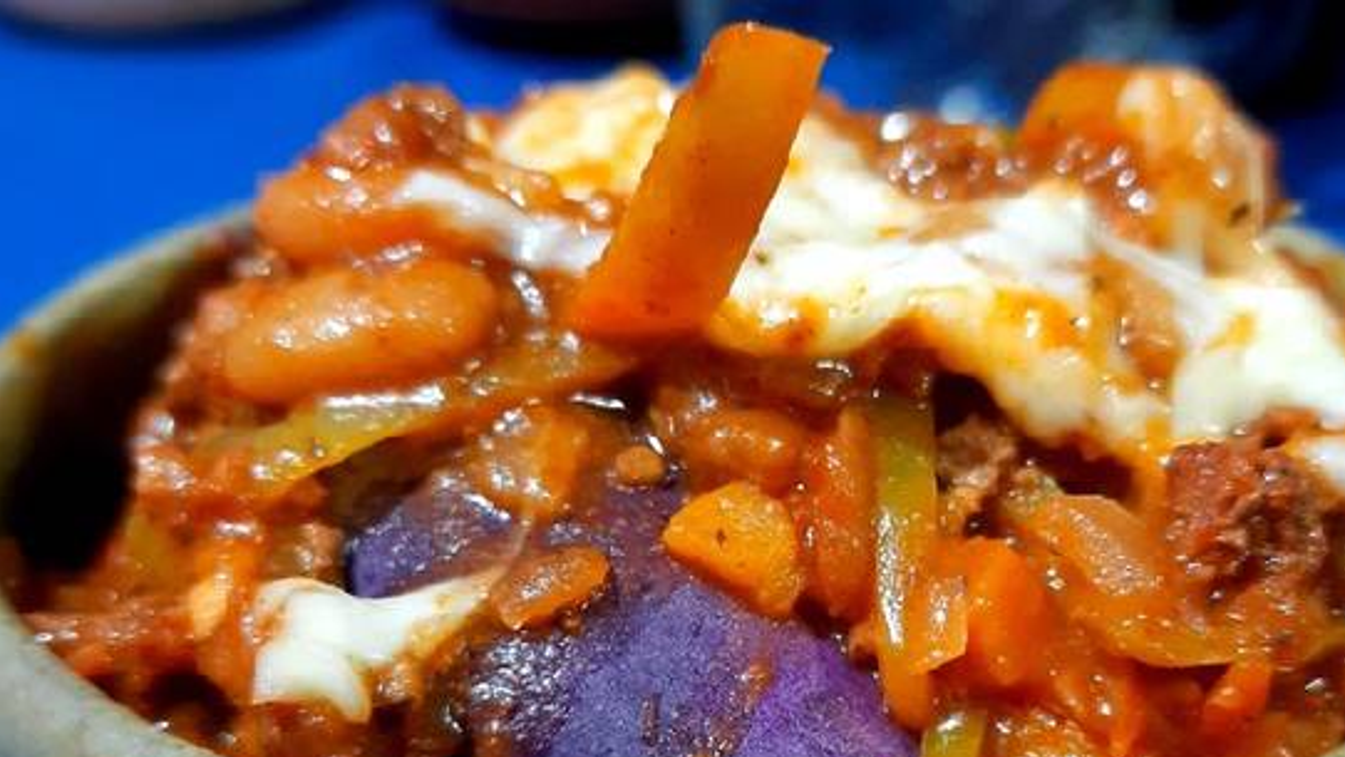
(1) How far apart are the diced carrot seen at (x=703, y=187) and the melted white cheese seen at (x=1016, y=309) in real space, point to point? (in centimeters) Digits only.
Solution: 2.1
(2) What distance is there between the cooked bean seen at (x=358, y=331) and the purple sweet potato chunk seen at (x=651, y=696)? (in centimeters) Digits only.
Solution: 3.0
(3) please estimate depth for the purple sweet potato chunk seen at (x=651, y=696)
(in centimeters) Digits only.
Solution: 17.9
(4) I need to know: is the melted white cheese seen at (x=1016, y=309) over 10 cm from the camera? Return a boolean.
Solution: True
